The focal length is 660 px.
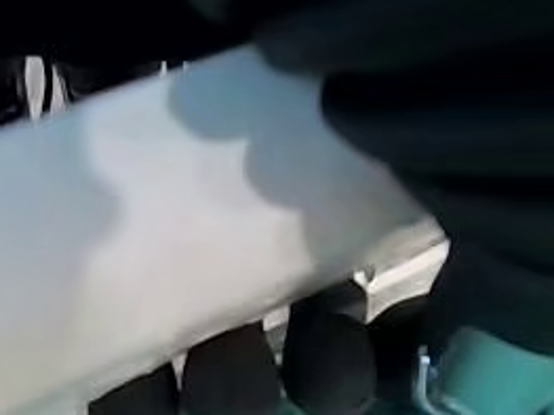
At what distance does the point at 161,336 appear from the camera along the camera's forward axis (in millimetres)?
73

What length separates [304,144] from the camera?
0.254ft

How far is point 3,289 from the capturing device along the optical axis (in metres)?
0.061

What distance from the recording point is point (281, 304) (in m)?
0.095

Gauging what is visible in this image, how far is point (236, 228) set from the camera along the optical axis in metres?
0.074

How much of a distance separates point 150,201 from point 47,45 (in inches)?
1.30

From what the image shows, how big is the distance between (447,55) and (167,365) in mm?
63

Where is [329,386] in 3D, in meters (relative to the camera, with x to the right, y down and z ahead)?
(0.009, 0.030, 0.108)

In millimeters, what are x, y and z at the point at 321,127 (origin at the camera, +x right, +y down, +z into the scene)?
(5, -9, 78)

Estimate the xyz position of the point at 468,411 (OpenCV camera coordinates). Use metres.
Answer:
(0.033, 0.035, 0.113)

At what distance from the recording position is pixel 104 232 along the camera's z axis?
0.066m

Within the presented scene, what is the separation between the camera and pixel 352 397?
10.8 cm

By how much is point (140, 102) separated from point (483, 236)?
4.0cm

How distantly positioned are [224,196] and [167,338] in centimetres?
1.7

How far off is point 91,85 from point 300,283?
45mm

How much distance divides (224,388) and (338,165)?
3.9 cm

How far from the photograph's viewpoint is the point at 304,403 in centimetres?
10.9

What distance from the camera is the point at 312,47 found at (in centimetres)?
6.5
